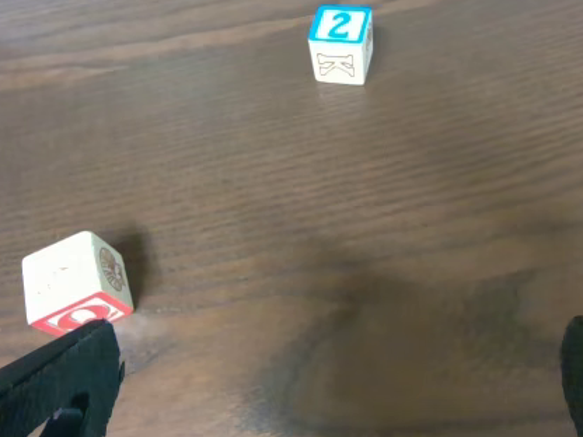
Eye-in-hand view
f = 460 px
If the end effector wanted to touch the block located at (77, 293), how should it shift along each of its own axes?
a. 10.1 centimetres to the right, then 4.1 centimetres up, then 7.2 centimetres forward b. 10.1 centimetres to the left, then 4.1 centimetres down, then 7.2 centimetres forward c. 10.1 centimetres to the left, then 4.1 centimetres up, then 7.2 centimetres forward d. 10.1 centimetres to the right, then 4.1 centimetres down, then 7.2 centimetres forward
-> b
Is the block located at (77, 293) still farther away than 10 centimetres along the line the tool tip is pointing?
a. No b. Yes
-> a
